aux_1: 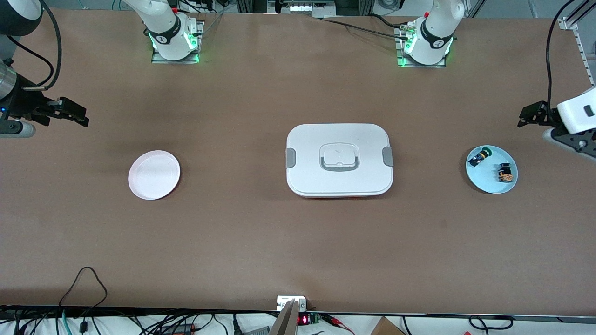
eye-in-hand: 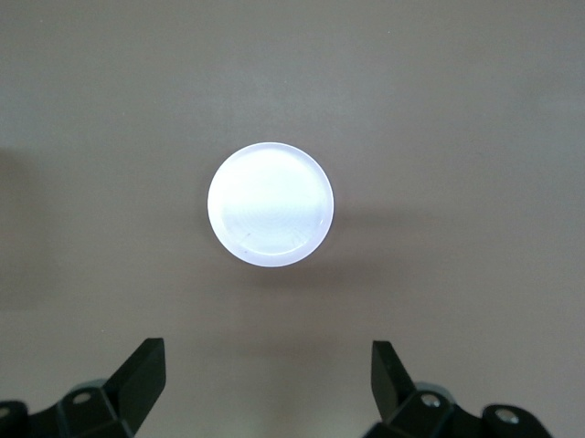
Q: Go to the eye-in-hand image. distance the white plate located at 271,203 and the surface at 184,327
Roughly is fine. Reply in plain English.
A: My estimate is 247mm.
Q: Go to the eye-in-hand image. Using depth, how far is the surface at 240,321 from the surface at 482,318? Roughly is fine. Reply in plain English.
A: About 384mm apart.
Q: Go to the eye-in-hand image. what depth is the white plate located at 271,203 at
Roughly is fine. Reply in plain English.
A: 523mm from the camera.
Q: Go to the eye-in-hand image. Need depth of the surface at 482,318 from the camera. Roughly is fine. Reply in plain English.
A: Looks like 559mm.
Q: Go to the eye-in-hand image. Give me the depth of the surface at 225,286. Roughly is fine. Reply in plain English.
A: 554mm or so.
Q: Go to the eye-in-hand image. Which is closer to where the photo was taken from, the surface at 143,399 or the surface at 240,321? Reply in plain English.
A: the surface at 143,399
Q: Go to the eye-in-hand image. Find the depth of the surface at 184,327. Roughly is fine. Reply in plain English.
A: 566mm.
